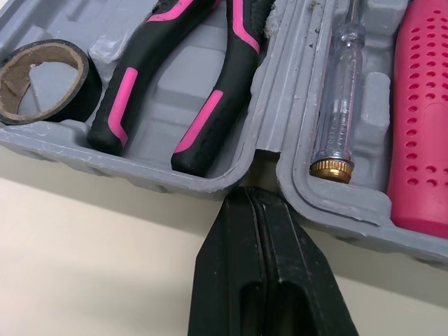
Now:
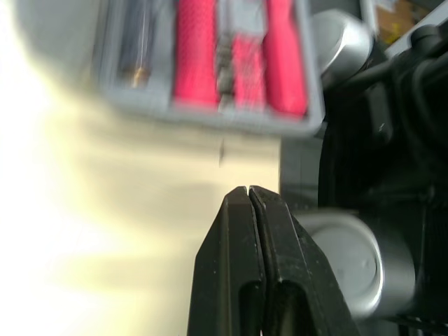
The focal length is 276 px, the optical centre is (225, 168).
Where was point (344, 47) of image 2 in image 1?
out of view
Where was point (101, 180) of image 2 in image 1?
out of view
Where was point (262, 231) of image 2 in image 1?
on the gripper
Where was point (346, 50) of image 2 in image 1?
out of view
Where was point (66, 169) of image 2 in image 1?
out of view
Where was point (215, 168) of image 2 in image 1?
out of view
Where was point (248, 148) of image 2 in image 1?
out of view
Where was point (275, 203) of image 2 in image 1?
on the gripper
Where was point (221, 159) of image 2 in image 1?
out of view
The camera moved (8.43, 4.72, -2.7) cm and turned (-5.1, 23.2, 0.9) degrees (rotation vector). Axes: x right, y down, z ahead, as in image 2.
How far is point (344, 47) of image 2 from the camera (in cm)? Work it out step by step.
Match in image 1: out of view, so can't triangulate
Estimated depth ≈ 28.3 cm
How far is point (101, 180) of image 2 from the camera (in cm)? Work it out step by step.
Match in image 1: out of view, so can't triangulate
Estimated depth ≈ 12.3 cm
